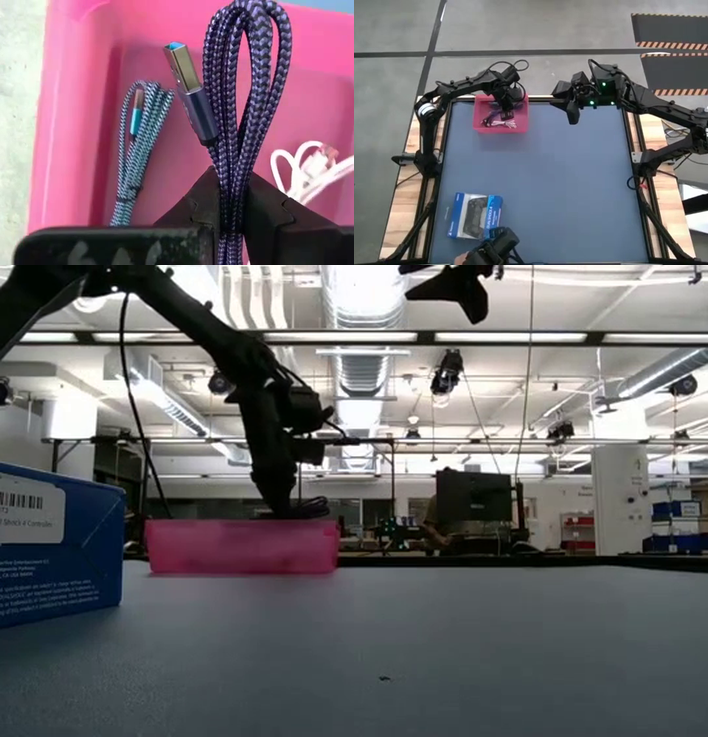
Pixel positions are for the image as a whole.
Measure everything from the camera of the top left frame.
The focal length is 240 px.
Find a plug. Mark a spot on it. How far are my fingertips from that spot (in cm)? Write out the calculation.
Where the fingertips would meet: pixel (229, 176), depth ~ 11.0 cm
Plug: pixel (187, 81), depth ~ 7.9 cm
Ahead = object depth - fingertip depth = 7.9 - 11.0 = -3.1 cm
Right of the fingertips ~ -1.7 cm
Down from the fingertips ~ -3.7 cm
Distance = sqrt(ahead**2 + right**2 + down**2) = sqrt((-3.1)**2 + (-1.7)**2 + (-3.7)**2) = 5.1 cm
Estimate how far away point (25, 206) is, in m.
1.09
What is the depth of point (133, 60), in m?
0.16
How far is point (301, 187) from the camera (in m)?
0.15
